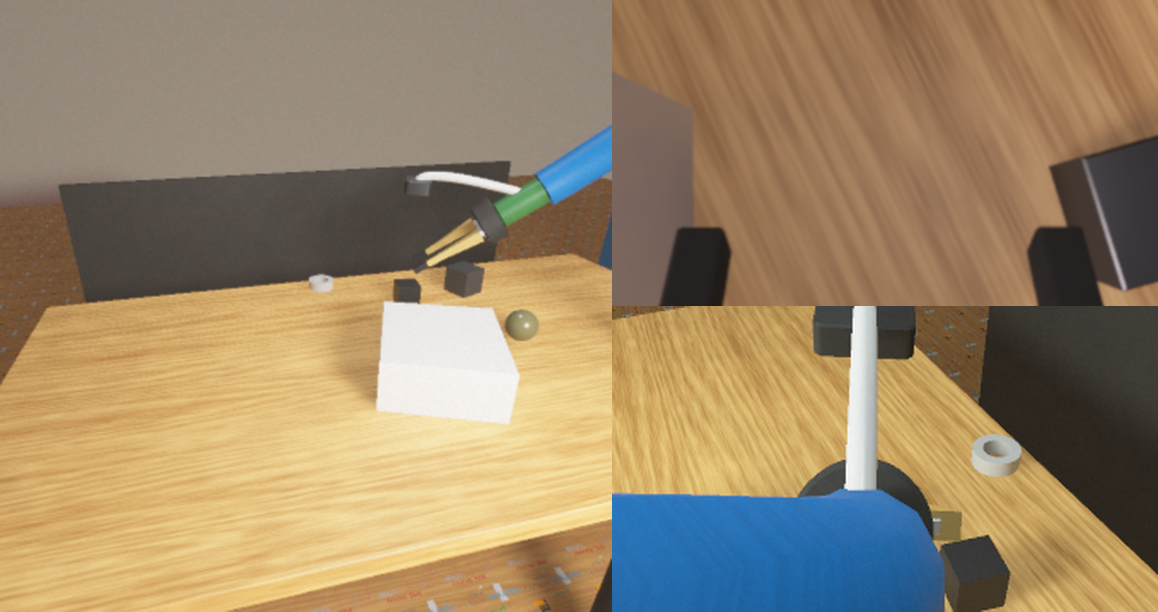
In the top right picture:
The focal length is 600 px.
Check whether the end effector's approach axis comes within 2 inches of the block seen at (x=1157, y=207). No.
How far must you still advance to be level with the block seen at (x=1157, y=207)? 0.045 metres.
